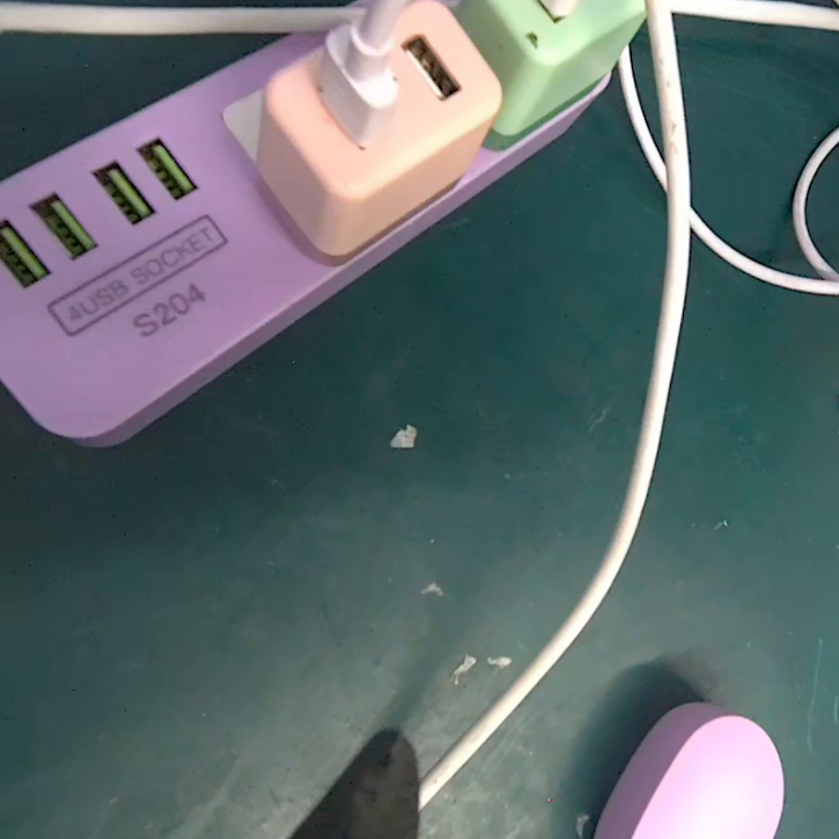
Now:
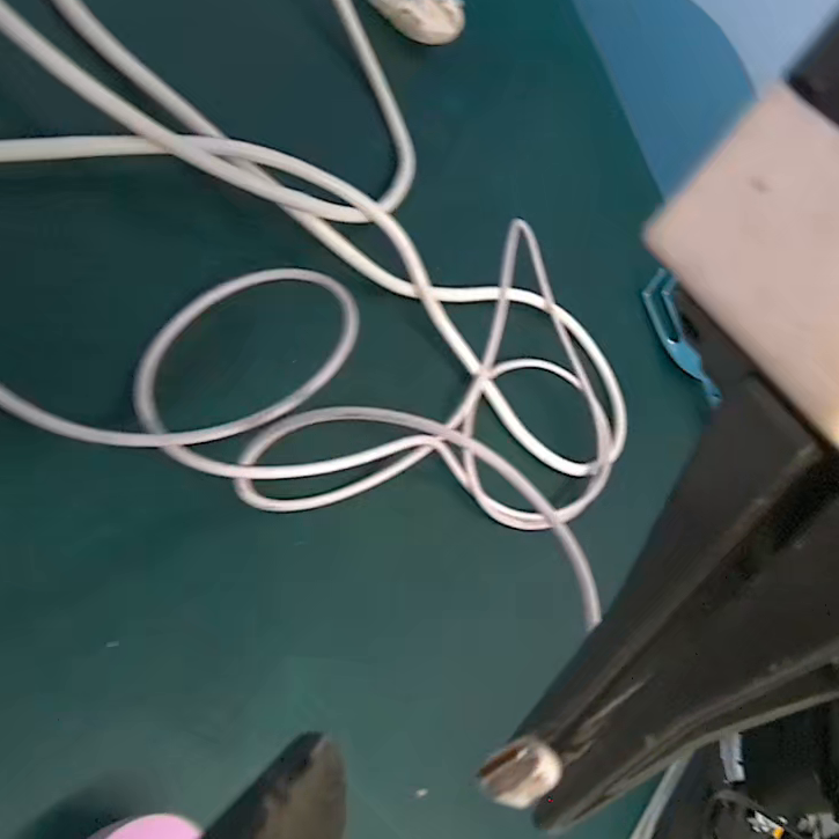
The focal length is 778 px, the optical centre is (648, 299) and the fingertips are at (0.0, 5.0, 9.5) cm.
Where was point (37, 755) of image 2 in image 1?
[655, 603]
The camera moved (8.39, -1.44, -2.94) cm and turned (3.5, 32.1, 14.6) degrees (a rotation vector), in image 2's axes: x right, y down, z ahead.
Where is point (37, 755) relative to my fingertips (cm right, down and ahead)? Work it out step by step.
In image 1: (655, 603)
Lens distortion: small
Corrected for the turn = (655, 603) rotated by (-3.5, -32.1, -14.6) degrees = (275, 756)
Disparity in x = 275 - 37 = 238 px
Pixels from centre = 275 - 648 = -373 px
Depth = (focal length * move right - pixels from centre * move ahead) / disparity = (778 * 8.39 - (-373) * (-2.94)) / 238 = (6527.42 - 1096.62) / 238 = 5430.8 / 238 = 22.8 cm
Right of the camera: about -18.0 cm
Down from the camera: about 12.4 cm
Offset = (right, down, depth) - fingertips = (-18.0, 12.4, 22.8) - (0.0, 5.0, 9.5) = (-18.0, 7.4, 13.3) cm
Is that point where the fingertips would close? no
